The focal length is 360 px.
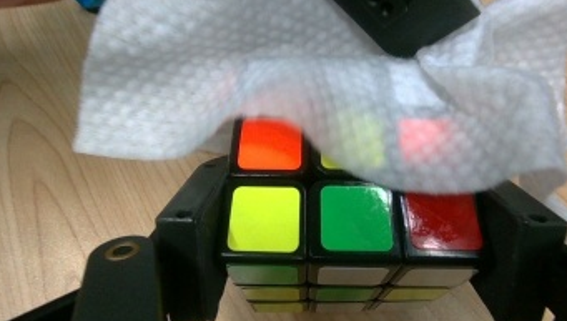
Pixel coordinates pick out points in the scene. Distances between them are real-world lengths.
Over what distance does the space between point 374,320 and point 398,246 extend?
0.094m

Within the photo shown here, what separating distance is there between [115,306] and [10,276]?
0.428 feet

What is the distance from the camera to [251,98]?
0.318 feet

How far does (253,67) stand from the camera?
9.9 cm

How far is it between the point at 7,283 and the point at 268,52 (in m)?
0.140

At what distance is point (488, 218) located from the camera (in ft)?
0.224

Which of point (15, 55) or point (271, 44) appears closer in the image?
point (271, 44)

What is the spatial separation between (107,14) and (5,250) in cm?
12.0

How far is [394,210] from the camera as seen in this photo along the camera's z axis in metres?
0.069

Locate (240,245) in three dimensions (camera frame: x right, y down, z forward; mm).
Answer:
(-8, 15, 66)

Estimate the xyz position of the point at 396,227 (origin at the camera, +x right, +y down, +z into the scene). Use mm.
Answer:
(21, 13, 67)

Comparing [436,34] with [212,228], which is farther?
[436,34]

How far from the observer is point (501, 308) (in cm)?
6.5

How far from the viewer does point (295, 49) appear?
0.325ft

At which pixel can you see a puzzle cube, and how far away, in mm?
(353,220), 67 mm

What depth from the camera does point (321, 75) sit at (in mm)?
94

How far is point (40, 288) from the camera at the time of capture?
0.483ft

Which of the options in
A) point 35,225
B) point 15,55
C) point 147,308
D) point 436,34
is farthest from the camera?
point 15,55
